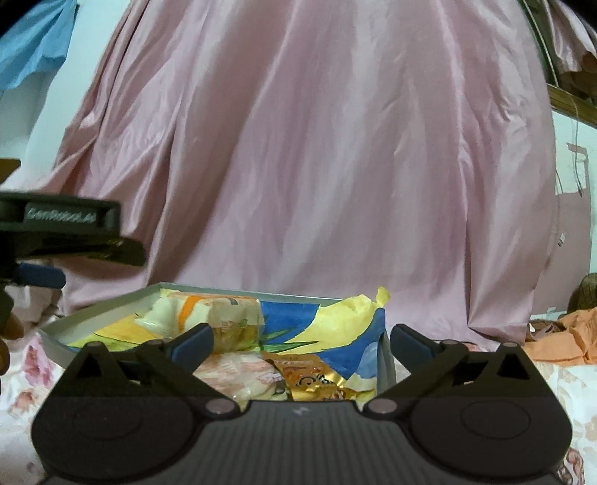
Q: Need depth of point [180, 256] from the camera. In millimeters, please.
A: 504
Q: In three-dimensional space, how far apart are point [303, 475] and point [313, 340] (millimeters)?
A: 287
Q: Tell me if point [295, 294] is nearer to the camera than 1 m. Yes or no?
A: Yes
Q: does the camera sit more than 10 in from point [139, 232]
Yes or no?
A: Yes
